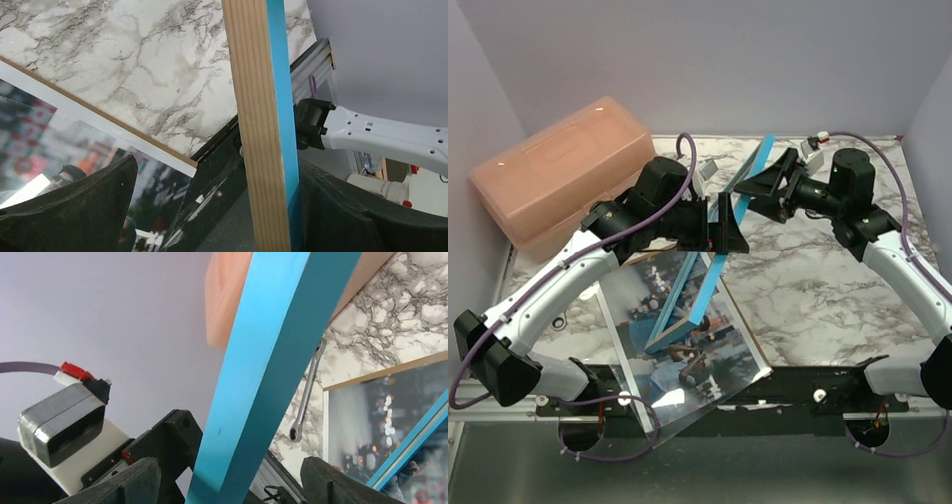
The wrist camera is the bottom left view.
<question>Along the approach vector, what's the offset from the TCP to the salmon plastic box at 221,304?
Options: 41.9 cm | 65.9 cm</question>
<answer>41.9 cm</answer>
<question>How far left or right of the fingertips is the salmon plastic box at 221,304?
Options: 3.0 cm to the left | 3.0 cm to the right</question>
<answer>3.0 cm to the left</answer>
